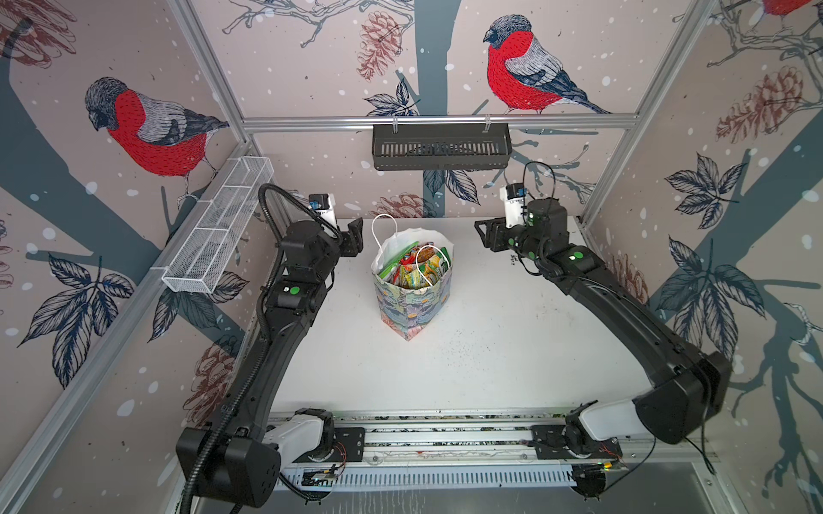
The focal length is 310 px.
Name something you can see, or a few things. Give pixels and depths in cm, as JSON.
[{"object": "horizontal aluminium frame bar", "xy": [376, 123], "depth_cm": 93.2}, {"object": "white wire mesh shelf", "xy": [196, 267], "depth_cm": 71.0}]
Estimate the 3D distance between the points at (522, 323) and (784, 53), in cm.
77.7
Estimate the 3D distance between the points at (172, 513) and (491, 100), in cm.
129.3
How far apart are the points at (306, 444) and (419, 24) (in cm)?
98.9
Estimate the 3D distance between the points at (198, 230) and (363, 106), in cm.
55.6
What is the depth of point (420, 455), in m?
0.736
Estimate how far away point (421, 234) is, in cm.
86.0
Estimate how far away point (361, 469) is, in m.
0.730
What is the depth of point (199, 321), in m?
0.800
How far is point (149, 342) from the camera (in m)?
0.651
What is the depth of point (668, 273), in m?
0.828
